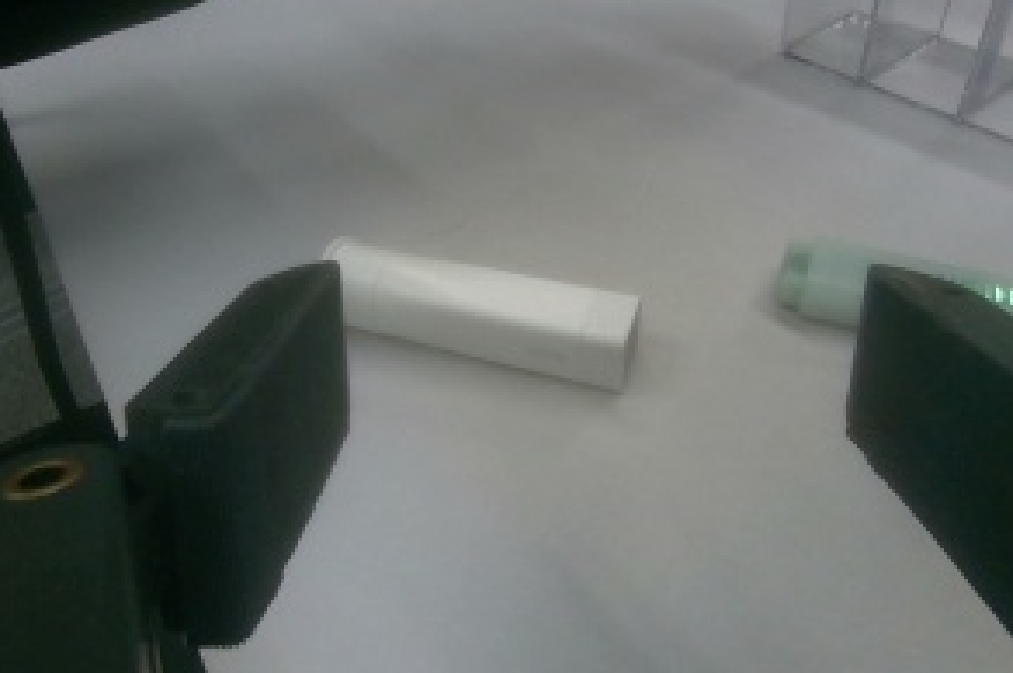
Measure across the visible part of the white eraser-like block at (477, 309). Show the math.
True size ≈ 2.5 cm
Edge pixels: (468, 355), (486, 267)
Apparent size = √((486 − 468)² + (355 − 267)²) = 90 px
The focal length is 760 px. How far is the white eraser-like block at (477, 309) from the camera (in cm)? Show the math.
Depth = focal length × true size / apparent size = 760 × 2.5 / 90 = 21.1 cm
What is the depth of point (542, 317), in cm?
19.6
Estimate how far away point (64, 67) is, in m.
0.383
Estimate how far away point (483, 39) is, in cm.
36.8
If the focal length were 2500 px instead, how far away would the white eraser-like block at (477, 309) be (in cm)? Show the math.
Depth = focal length × true size / apparent size = 2500 × 2.5 / 90 = 69.4 cm
